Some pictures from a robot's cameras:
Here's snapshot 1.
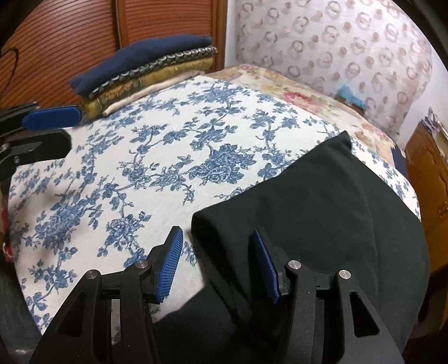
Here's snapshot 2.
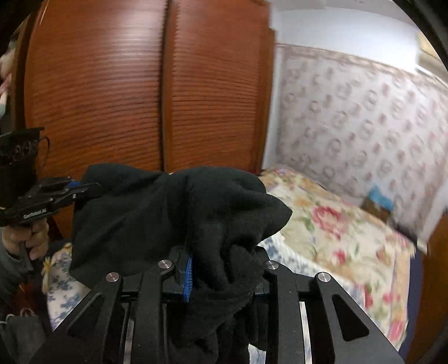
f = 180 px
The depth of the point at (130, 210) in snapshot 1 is 143 mm.
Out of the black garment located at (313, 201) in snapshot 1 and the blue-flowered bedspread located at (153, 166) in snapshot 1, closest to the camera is the black garment.
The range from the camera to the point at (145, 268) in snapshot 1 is 68 mm.
